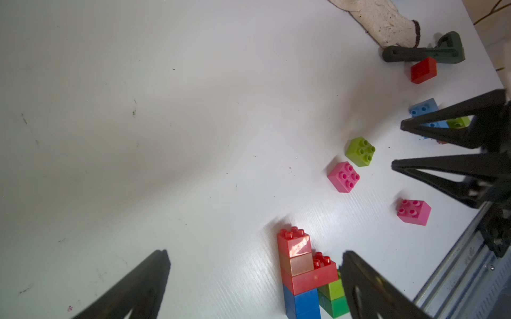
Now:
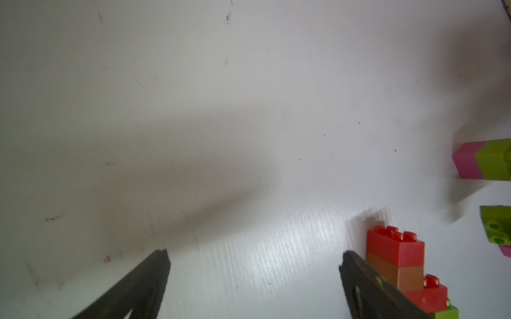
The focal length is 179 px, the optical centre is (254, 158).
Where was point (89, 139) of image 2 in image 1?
[43, 228]
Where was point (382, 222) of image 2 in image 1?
[289, 224]
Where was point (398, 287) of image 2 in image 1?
[292, 273]
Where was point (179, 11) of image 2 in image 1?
[96, 120]
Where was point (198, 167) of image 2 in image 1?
[129, 225]
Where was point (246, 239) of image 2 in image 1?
[176, 266]
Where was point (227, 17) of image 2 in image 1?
[133, 113]
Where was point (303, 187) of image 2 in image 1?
[215, 217]
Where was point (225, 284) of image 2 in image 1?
[165, 303]
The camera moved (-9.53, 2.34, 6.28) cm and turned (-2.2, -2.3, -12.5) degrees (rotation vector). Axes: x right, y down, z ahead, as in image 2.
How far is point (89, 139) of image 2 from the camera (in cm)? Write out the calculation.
Same point in image 1: (43, 228)
Lens distortion: small
Corrected for the turn = (43, 228) rotated by (2.2, 2.3, 12.5) degrees = (52, 174)
Disparity in x = 52 - 89 = -37 px
Pixels from centre = 52 - 254 = -202 px
Depth = (focal length × move right - pixels from centre × move ahead) / disparity = (179 × (-9.53) - (-202) × 6.28) / (-37) = (-1705.87 - (-1268.56)) / (-37) = -437.31 / (-37) = 11.8 cm
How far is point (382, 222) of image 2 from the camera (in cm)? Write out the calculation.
Same point in image 1: (289, 224)
Lens distortion: small
Corrected for the turn = (289, 224) rotated by (2.2, 2.3, 12.5) degrees = (282, 223)
Disparity in x = 282 - 382 = -100 px
Pixels from centre = 282 - 254 = 28 px
Depth = (focal length × move right - pixels from centre × move ahead) / disparity = (179 × (-9.53) - 28 × 6.28) / (-100) = (-1705.87 - 175.84) / (-100) = -1881.71 / (-100) = 18.8 cm
